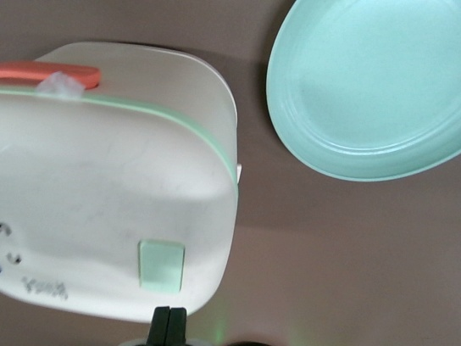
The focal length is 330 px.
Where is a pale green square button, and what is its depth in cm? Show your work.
Position in the image: (162, 265)
Opposite edges: (138, 264), (182, 269)
Span in the image = √((182 − 138)² + (269 − 264)²) = 44 px
Real span ≈ 2.6 cm
Distance = focal length × real span ÷ span in the image = 330 × 2.6 ÷ 44 = 19.5 cm
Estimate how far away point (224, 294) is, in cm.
49.7
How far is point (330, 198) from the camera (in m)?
0.363
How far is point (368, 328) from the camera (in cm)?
50.2
